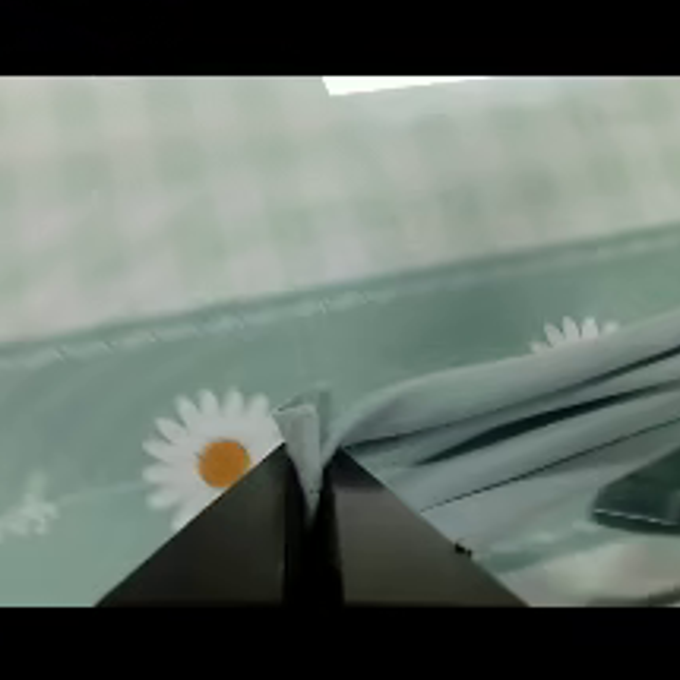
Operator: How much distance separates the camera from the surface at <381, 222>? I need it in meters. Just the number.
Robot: 0.655
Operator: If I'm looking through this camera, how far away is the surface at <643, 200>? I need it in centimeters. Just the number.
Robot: 70.8
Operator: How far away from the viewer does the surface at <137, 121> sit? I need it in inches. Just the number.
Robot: 25.9
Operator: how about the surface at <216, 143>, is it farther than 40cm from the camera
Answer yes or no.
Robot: yes
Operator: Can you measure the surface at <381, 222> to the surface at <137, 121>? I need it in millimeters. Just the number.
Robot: 228
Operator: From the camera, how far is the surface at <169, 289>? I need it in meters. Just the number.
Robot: 0.602
